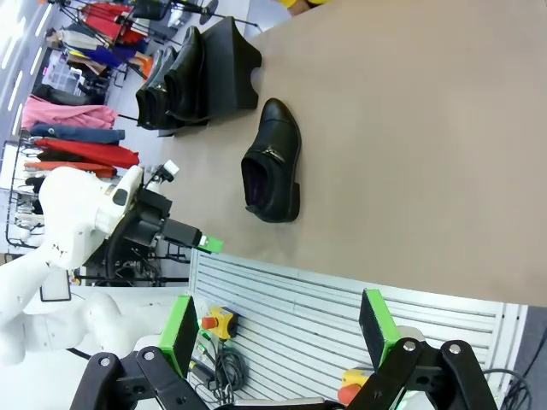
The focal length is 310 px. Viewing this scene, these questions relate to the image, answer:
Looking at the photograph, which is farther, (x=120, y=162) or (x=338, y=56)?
(x=120, y=162)

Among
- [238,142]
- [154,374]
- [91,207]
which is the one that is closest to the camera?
[154,374]

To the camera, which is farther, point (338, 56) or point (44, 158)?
point (44, 158)

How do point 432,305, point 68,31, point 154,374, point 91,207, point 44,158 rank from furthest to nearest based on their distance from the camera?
point 68,31 → point 44,158 → point 432,305 → point 91,207 → point 154,374

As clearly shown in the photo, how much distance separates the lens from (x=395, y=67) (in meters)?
0.481

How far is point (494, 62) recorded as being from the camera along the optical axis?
353mm

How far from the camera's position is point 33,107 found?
1.515 metres

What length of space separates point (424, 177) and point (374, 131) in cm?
12.3

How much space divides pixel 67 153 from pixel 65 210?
1.608 metres

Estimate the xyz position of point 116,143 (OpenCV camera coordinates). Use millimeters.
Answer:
(-1057, -451, 1869)

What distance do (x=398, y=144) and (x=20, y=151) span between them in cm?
218.4

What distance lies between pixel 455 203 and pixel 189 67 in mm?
676

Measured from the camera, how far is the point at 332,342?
2.193 ft

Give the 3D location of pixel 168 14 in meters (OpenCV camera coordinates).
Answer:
(-1.389, -2.577, 3.352)

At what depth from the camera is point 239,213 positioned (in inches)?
28.99

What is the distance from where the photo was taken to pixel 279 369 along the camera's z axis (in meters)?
0.773

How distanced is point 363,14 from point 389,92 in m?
0.201

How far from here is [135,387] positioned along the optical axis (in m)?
0.099

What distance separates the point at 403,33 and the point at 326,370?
0.739m

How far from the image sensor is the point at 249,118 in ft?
2.458

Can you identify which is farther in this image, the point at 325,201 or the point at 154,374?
the point at 325,201

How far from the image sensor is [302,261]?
58.8cm

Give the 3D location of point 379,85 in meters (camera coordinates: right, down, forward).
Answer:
(0.186, -0.221, 0.501)
